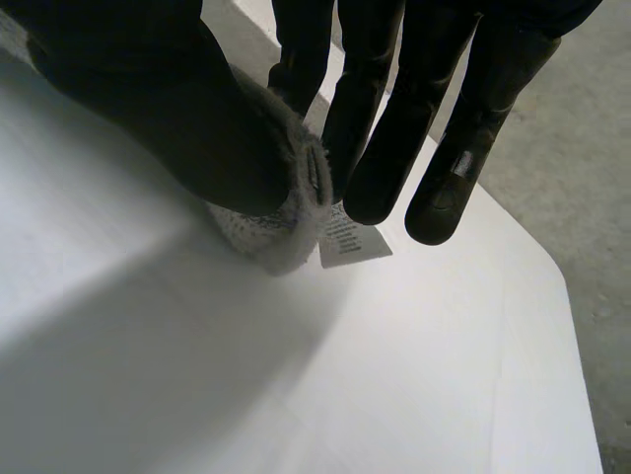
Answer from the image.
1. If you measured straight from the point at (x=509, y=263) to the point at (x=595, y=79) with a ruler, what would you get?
279 millimeters
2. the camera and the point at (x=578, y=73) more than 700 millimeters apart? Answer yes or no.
no
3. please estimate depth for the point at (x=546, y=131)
562 millimeters
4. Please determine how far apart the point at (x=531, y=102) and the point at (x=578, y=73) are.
62 millimeters
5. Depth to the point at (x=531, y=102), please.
555 millimeters
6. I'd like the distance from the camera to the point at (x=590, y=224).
595 millimeters
